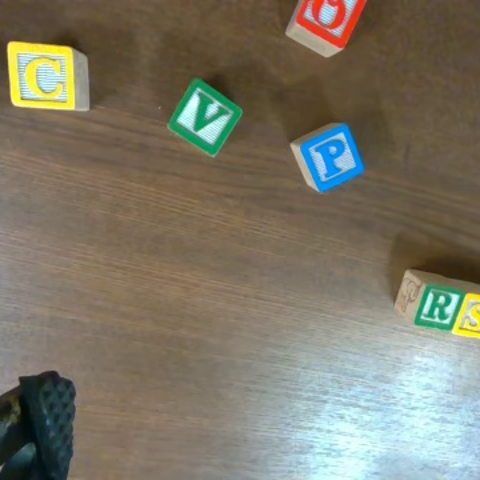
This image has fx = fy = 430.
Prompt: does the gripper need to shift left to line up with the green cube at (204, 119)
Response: Yes.

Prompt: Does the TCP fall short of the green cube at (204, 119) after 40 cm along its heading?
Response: No.

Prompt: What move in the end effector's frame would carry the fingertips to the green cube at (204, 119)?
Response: Left: 4.4 cm; up: 2.9 cm; forward: 16.3 cm.

